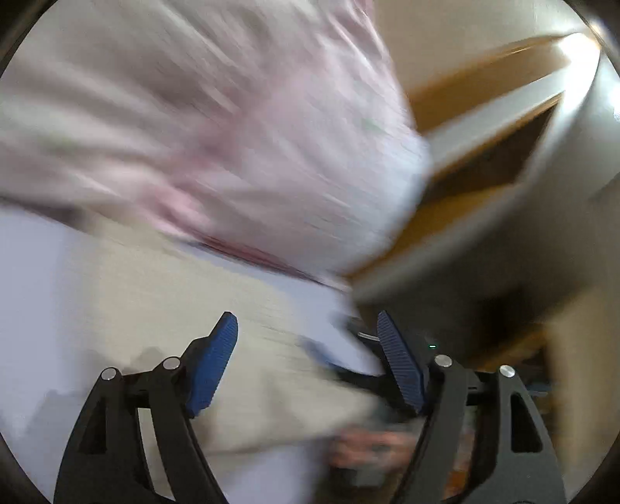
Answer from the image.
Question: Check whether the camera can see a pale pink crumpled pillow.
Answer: yes

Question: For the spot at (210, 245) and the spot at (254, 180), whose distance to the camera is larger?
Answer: spot at (210, 245)

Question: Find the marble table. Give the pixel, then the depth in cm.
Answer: no marble table visible

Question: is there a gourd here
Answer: no

